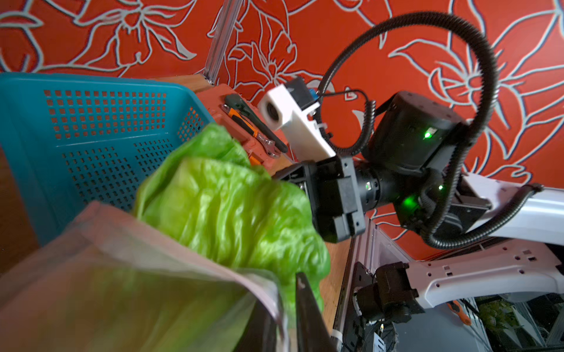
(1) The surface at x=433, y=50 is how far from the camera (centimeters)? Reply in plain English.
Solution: The surface at x=433, y=50 sits about 46.7 centimetres away.
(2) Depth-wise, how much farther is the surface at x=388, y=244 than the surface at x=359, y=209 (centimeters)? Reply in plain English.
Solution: 52.3 centimetres farther.
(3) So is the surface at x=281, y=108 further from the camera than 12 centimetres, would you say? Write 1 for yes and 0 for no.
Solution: 1
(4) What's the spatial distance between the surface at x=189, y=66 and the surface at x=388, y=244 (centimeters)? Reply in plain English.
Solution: Close to 87.7 centimetres.
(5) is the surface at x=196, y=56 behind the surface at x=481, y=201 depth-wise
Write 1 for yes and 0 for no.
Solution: 1
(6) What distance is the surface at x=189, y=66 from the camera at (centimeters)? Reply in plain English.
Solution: About 64.0 centimetres from the camera.
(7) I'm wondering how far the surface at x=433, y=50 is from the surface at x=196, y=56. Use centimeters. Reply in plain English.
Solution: It comes to 66.7 centimetres.
